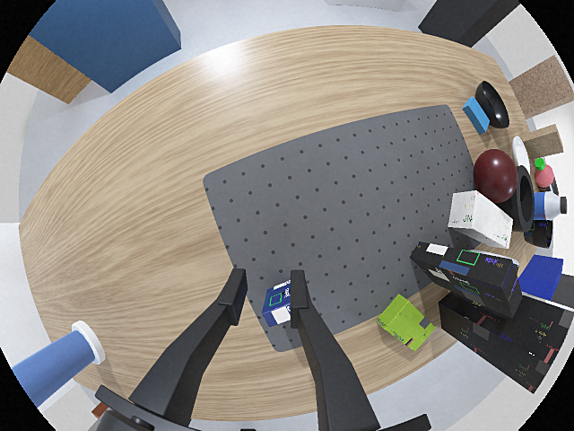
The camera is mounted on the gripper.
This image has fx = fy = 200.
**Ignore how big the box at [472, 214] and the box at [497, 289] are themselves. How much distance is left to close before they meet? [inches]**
1.7

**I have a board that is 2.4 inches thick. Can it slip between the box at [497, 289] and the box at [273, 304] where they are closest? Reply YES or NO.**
YES

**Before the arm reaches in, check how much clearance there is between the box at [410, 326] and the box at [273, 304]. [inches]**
3.9

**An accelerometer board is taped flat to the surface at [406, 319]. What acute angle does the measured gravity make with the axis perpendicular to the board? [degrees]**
0

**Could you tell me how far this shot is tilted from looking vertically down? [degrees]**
1

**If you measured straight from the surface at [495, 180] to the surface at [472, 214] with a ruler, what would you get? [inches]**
2.4

